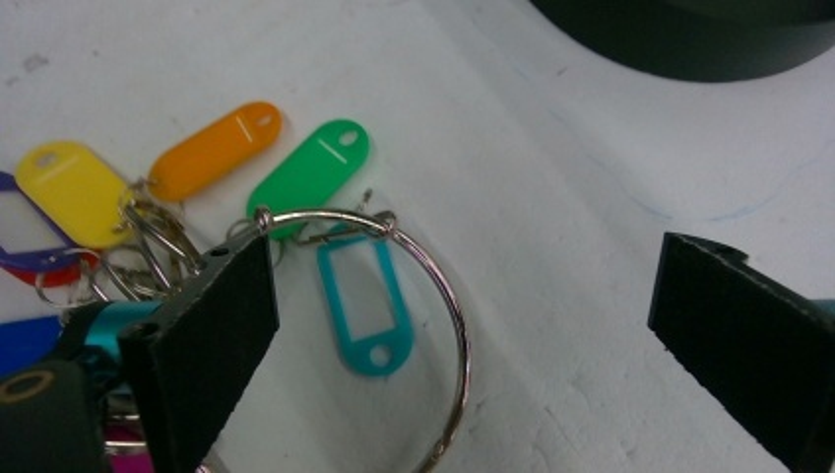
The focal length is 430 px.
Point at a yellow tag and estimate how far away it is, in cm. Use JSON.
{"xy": [67, 194], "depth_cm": 13.5}
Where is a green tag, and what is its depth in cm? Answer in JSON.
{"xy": [310, 172], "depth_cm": 13.9}
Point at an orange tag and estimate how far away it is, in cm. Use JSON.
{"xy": [211, 148], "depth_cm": 13.8}
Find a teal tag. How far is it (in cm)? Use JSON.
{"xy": [359, 316], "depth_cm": 13.1}
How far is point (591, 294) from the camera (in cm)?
13.4
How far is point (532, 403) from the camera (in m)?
0.127
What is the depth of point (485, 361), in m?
0.130
